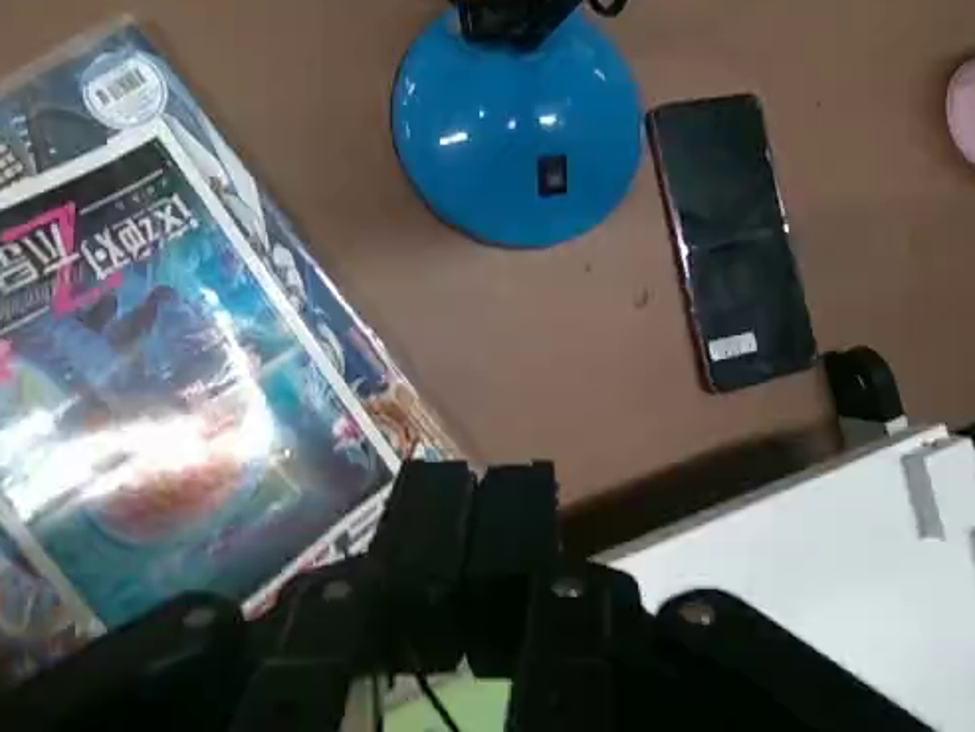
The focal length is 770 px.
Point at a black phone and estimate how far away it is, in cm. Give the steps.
Position in the image: (710, 147)
Endpoints: (699, 99), (763, 380)
Span in pixels = √((763 − 699)² + (380 − 99)²) = 288 px
True span ≈ 16.7 cm
Distance = focal length × true span / span in pixels = 770 × 16.7 / 288 = 44.6 cm
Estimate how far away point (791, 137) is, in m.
0.473
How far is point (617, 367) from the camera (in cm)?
42.6
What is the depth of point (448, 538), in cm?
11.6
